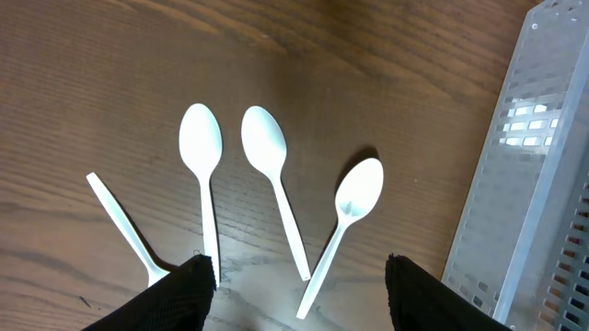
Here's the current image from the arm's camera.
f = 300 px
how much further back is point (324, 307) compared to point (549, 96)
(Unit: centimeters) about 5.7 cm
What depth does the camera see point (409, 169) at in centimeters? about 28.5 cm
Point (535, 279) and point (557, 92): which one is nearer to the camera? point (557, 92)
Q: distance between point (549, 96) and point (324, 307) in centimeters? about 26.5 cm
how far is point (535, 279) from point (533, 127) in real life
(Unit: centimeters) about 16.8 cm
